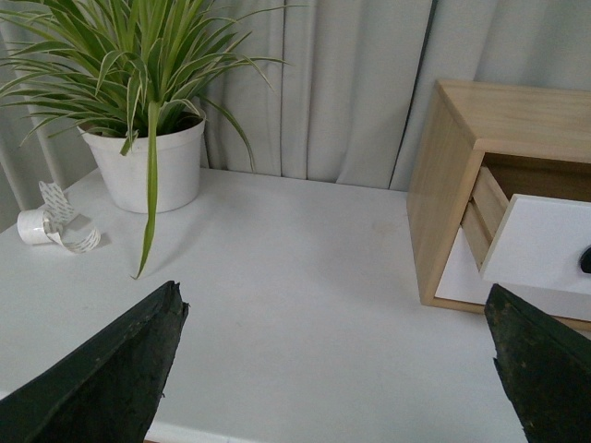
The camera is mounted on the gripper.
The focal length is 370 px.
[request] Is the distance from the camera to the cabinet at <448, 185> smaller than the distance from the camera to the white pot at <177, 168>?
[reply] yep
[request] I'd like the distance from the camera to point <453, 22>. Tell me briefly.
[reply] The camera sees point <453, 22> at a depth of 0.506 m.
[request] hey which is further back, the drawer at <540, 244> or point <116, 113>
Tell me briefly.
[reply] Of the pair the drawer at <540, 244> and point <116, 113>, the one farther out is point <116, 113>.
